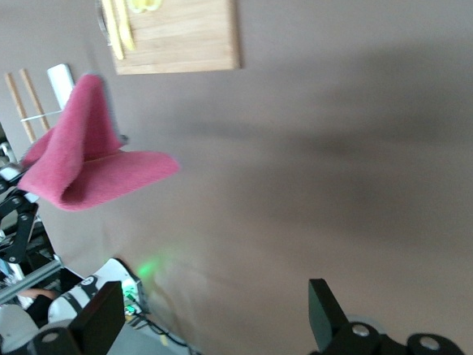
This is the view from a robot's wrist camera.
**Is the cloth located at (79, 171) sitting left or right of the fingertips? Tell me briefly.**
My answer: left.

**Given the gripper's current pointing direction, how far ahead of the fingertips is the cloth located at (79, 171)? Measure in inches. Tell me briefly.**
About 4.3 inches, forward only.

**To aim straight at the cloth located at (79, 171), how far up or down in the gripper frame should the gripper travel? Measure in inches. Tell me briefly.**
Approximately 1.8 inches up.

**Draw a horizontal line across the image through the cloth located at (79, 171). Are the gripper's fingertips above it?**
No.

